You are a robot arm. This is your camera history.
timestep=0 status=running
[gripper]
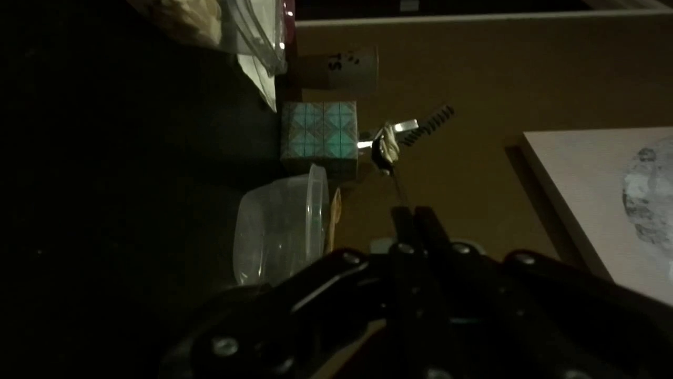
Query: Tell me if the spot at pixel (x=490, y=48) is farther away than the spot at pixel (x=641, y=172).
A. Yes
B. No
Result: A.
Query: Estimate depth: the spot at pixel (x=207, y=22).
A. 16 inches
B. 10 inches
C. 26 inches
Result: B.
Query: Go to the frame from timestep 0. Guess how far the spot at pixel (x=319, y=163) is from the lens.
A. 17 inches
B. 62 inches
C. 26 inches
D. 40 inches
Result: C.
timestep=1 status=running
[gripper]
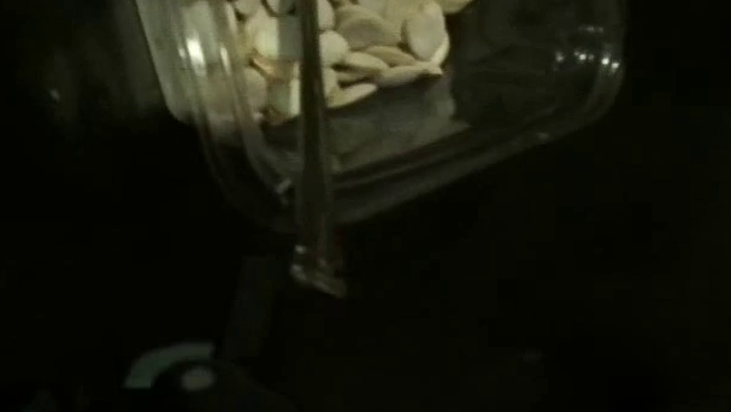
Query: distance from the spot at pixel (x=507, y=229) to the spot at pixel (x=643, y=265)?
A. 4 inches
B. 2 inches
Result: A.
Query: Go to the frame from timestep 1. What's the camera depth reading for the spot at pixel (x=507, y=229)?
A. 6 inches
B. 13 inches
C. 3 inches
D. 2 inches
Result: B.
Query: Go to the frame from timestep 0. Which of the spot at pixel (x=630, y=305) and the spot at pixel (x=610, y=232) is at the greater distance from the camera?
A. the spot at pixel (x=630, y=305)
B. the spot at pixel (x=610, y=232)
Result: B.
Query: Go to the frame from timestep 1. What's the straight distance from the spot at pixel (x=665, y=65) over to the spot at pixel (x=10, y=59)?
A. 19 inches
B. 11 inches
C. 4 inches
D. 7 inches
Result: B.
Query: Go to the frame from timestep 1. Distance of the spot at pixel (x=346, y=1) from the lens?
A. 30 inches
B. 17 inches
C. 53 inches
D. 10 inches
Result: D.
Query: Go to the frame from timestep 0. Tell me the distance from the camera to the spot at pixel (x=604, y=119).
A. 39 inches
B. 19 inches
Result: A.
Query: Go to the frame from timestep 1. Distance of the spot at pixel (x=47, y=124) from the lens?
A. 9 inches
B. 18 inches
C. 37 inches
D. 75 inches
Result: A.
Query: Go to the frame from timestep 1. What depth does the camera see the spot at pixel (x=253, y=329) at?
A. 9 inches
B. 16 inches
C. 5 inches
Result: C.
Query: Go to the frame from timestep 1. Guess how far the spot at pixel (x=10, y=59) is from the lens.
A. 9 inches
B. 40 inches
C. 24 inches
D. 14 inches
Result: A.
